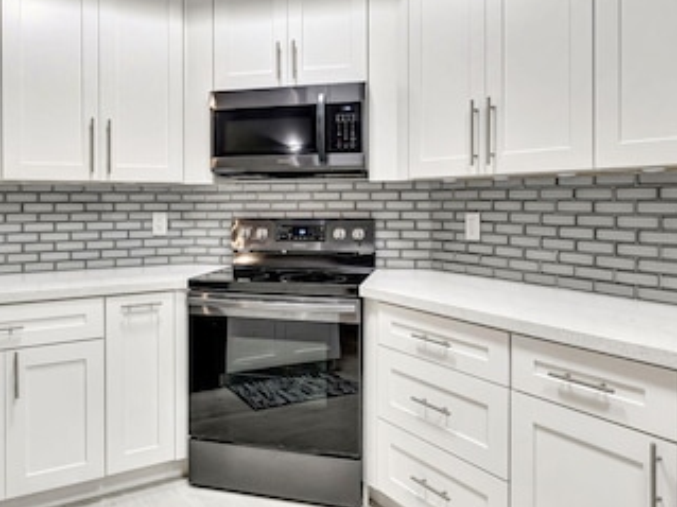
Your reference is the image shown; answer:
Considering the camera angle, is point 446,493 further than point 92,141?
No

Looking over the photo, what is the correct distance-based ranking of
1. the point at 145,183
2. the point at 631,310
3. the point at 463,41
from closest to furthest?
the point at 631,310
the point at 463,41
the point at 145,183

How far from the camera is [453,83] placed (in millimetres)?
2468

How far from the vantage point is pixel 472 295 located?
7.47 ft

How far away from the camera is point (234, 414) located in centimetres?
263

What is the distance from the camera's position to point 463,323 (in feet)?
6.82

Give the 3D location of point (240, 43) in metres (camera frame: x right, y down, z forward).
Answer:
(-0.46, -0.97, 2.81)

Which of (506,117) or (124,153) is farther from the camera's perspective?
(124,153)

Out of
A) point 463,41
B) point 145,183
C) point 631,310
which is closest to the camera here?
point 631,310

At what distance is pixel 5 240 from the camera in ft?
8.87

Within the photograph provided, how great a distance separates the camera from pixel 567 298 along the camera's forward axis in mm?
2269

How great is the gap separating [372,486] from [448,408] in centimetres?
60

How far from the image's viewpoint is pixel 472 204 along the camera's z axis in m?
2.85

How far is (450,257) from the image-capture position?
9.75 feet

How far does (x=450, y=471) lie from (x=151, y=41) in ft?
7.09

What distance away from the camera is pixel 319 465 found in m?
2.57

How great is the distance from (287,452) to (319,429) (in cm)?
17

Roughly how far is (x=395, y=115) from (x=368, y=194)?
19.8 inches

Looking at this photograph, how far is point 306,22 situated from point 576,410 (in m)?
1.92

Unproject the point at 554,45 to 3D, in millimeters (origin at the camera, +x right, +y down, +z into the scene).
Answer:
(685, -673, 2068)

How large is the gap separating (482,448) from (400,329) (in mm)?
505

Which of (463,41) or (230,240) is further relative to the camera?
(230,240)

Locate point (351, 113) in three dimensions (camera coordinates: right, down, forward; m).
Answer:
(0.05, -0.61, 2.70)
